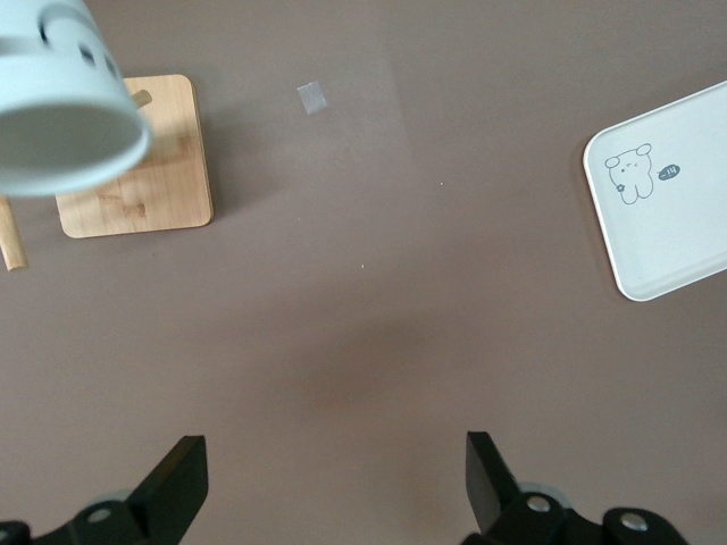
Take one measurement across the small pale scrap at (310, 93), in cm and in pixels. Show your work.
Real span ≈ 2.9 cm
Endpoints: (307, 84), (317, 110)
Span in the image = √((317 − 307)² + (110 − 84)²) = 28 px
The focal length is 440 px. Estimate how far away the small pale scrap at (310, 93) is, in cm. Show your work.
Depth = focal length × real span / span in the image = 440 × 2.9 / 28 = 45.6 cm
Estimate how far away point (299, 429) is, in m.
0.547
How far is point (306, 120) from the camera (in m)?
0.485
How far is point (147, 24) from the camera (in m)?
0.456
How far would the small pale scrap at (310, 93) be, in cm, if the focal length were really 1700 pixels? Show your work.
Depth = focal length × real span / span in the image = 1700 × 2.9 / 28 = 176.1 cm
